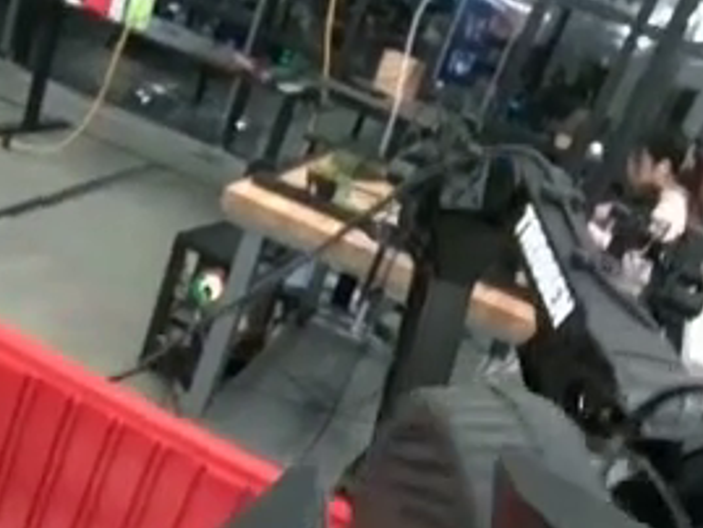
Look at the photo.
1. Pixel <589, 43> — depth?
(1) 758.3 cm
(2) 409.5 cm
(2) 409.5 cm
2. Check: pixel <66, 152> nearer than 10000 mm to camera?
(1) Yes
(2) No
(1) Yes
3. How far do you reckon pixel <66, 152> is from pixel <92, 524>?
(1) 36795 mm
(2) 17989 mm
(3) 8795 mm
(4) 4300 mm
(4) 4300 mm
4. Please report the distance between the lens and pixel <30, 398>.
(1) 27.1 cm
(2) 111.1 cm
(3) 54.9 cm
(3) 54.9 cm
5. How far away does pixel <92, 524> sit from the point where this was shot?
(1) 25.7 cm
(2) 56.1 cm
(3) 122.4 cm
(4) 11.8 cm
(2) 56.1 cm
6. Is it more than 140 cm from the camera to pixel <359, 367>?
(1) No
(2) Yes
(2) Yes
